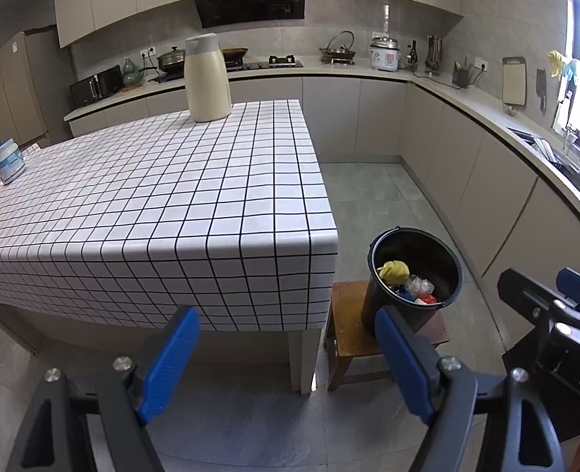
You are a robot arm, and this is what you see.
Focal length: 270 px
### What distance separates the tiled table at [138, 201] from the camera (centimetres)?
43.8

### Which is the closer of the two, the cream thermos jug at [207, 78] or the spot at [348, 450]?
cream thermos jug at [207, 78]

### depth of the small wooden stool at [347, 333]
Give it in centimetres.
71.8

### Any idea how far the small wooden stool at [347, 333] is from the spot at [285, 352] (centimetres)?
38.8

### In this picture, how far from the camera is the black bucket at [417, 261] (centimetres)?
69.1

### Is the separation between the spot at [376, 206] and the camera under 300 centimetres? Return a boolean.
true

